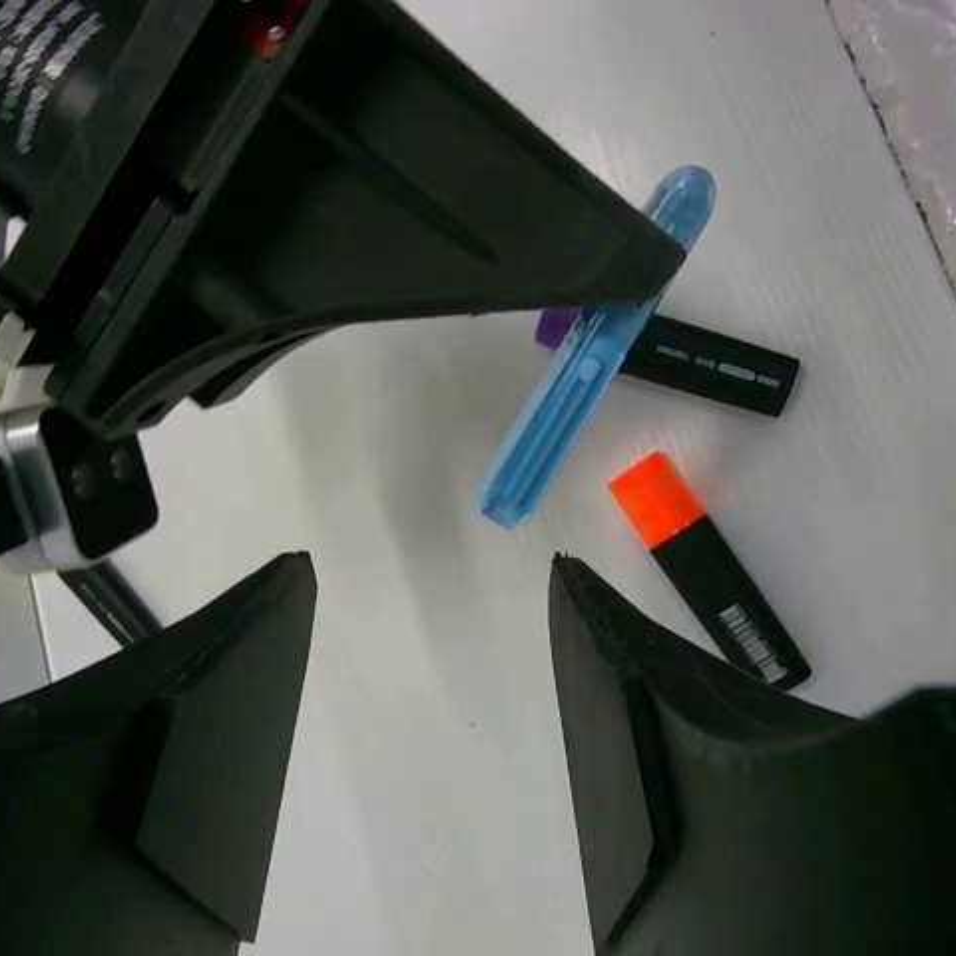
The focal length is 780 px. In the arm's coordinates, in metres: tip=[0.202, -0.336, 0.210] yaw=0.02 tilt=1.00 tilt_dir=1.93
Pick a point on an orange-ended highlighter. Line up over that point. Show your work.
Orange-ended highlighter: at (712, 574)
Where the gripper would land: (651, 543)
Offset right in the picture ~ 0.023 m
Offset up in the picture ~ -0.012 m
Picture right, in the arm's axes = (cos(yaw), sin(yaw)) = (cos(0.02), sin(0.02)) = (1.000, 0.020)
Picture up, in the arm's axes = (-sin(yaw), cos(yaw)) = (-0.020, 1.000)
Move = offset right * picture right + offset up * picture up = 0.023 * (1.000, 0.020) + (-0.012) * (-0.020, 1.000) = (0.023, -0.012) m
New position = tip + move = (0.202, -0.336) + (0.023, -0.012) = (0.225, -0.348) m
Length of the move = sqrt(0.023**2 + (-0.012)**2) = 0.026 m
Lined up to begin with (within 0.02 m)? 0.026 >= 0.02, so no
